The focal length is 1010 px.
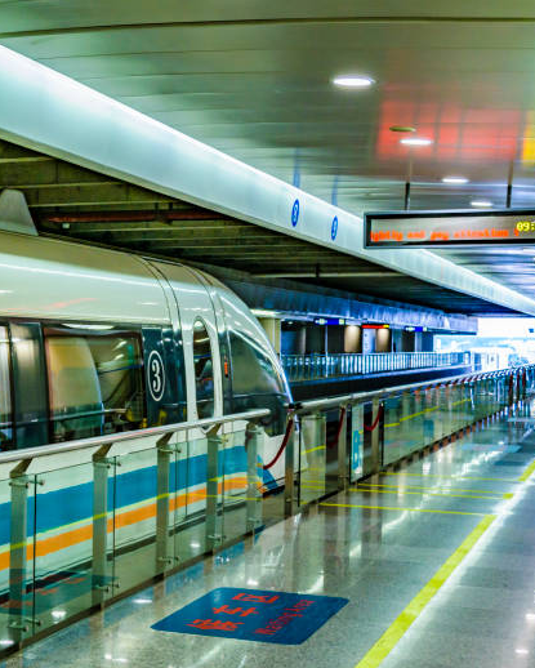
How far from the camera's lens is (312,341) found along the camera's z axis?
45.9 meters

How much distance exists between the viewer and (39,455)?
5901mm

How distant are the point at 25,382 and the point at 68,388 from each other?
2.31 ft

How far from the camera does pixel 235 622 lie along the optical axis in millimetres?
6356

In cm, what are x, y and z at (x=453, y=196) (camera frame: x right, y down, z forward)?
(261, -193, 1423)

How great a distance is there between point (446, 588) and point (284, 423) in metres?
3.40

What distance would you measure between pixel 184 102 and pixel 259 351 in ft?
19.8

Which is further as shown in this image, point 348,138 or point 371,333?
point 371,333

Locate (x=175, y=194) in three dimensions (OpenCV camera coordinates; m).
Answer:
(-0.94, -1.43, 10.33)

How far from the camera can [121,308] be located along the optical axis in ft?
34.6

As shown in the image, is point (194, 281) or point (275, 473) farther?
point (194, 281)

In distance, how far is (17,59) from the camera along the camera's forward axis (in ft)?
24.2

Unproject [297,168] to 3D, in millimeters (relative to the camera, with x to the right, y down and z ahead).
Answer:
(352, -1971, 12037)

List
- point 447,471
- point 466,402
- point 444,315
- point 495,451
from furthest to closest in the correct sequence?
point 444,315 > point 466,402 > point 495,451 > point 447,471

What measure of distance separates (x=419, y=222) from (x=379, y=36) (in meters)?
5.40

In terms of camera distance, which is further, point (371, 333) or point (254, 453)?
point (371, 333)

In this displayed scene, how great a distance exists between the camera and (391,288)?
31048 millimetres

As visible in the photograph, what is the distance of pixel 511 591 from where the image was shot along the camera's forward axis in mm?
7259

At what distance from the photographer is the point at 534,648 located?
19.4ft

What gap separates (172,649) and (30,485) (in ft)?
4.12

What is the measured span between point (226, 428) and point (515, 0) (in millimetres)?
5067

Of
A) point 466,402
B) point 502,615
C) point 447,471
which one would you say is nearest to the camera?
point 502,615

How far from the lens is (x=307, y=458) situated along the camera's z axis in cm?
1092
